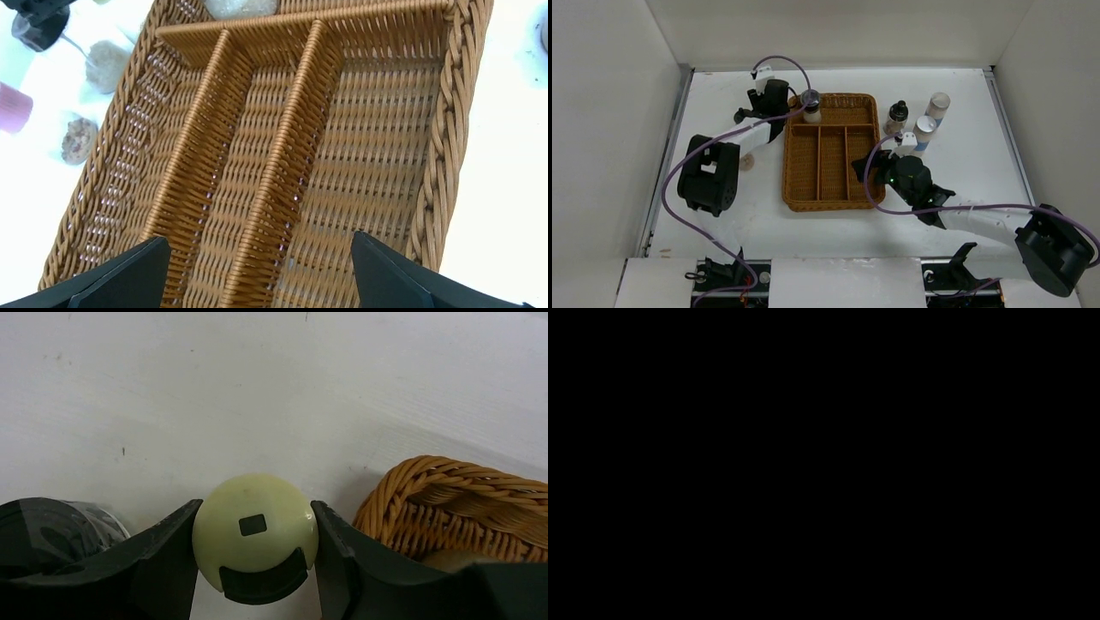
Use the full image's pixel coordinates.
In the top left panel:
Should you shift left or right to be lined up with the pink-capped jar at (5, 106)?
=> Left
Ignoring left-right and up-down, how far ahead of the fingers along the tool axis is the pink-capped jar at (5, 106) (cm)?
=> 21.6cm
